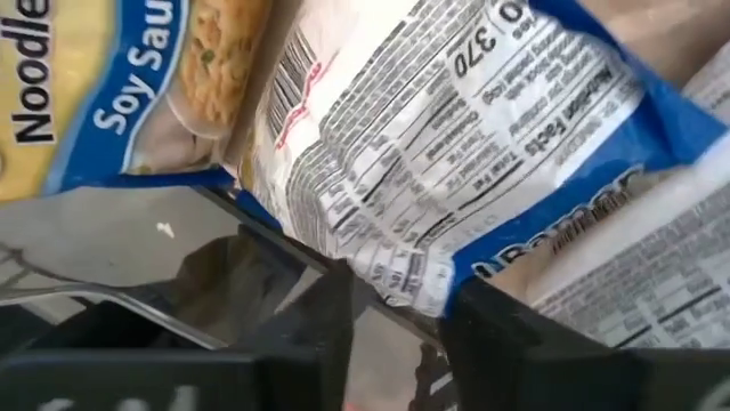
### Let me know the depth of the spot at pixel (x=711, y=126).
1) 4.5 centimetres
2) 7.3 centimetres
2

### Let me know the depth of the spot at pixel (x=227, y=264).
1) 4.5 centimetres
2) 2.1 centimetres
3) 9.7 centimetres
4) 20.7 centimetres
4

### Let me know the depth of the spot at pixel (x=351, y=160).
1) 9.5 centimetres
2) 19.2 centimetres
1

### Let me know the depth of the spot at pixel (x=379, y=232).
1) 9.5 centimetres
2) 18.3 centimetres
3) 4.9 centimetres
1

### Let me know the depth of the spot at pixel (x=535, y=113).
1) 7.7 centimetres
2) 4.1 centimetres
1

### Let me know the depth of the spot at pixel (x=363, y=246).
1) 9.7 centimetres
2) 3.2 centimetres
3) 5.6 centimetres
1

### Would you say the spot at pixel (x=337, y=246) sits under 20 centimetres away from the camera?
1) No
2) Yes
2

